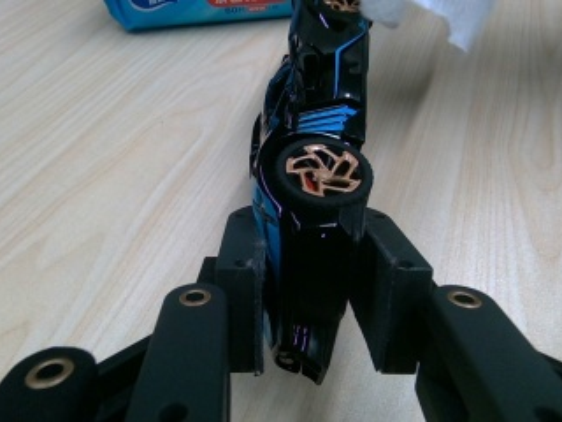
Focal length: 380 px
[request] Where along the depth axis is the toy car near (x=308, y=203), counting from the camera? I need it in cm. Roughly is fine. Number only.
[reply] 7
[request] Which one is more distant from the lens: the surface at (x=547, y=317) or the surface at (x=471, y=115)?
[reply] surface at (x=471, y=115)
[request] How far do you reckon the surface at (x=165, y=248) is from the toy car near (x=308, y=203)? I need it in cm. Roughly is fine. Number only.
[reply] 10
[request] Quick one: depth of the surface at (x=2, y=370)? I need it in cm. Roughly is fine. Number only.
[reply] 12
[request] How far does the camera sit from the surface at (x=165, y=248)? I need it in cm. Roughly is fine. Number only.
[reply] 15
